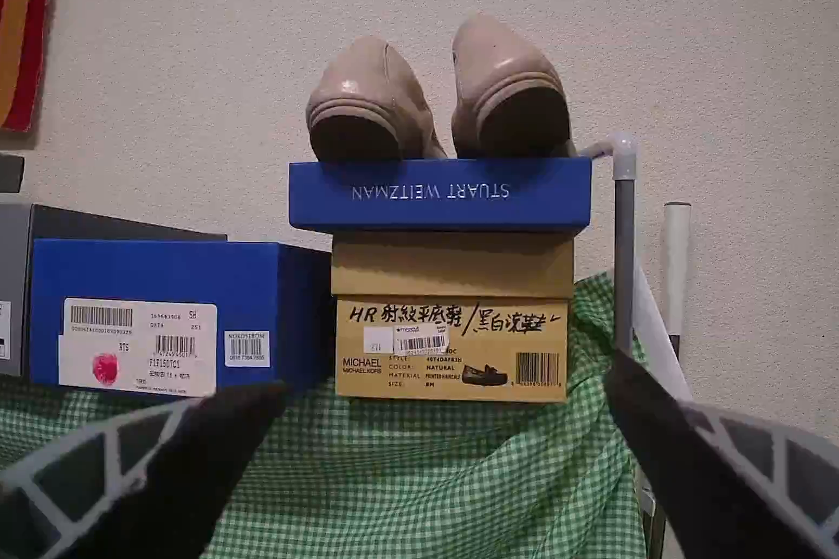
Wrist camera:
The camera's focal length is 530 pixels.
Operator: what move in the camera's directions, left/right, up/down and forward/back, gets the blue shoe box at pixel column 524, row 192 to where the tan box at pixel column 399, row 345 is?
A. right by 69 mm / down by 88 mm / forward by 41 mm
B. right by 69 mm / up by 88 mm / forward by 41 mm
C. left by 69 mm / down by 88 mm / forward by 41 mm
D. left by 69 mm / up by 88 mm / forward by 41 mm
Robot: C. left by 69 mm / down by 88 mm / forward by 41 mm
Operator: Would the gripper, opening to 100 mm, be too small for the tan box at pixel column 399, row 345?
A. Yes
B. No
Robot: B. No
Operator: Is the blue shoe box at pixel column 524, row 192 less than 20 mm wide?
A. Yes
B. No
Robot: B. No
